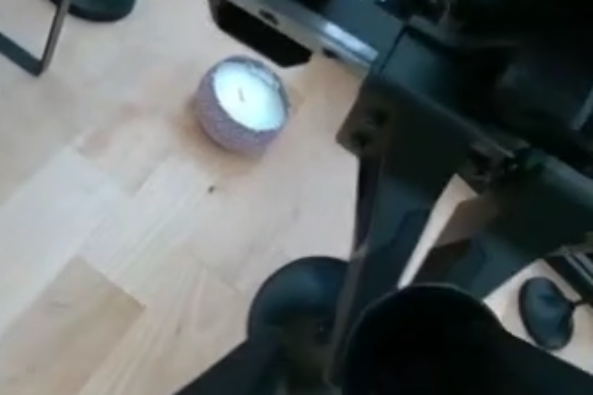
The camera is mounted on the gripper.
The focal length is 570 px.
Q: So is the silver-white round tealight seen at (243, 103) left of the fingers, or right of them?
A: left
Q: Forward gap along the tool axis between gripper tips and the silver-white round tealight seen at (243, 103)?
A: 28.5 cm
